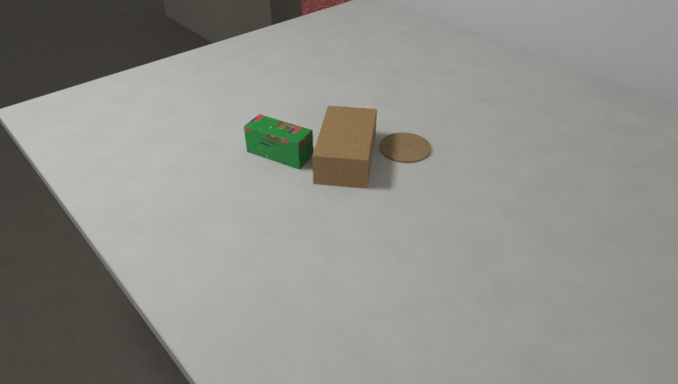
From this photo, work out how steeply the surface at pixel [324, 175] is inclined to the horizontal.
around 90 deg
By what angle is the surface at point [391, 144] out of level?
around 0 deg
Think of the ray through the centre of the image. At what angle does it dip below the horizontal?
around 39 deg
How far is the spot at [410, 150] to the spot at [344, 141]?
around 5.3 in
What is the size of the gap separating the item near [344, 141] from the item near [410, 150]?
around 0.4 in
